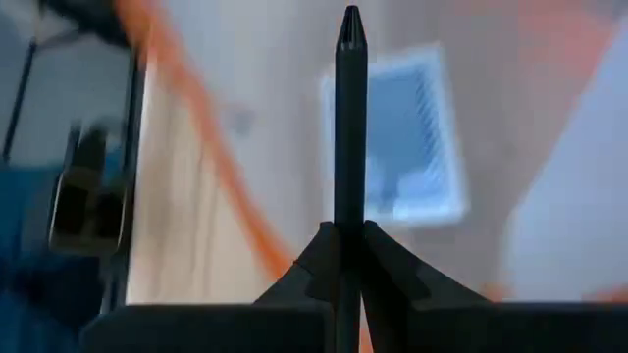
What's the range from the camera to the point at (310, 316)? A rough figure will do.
3 cm

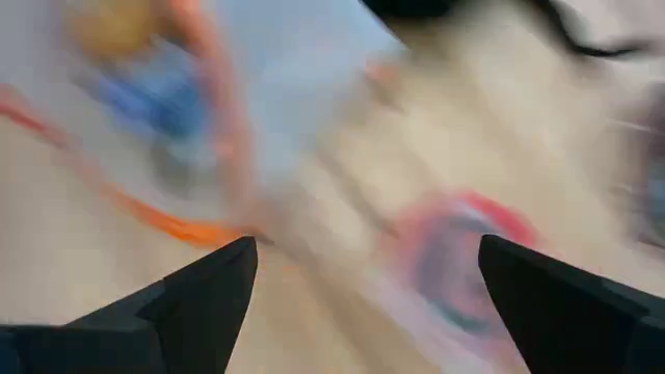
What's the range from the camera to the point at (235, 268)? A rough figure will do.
9 cm

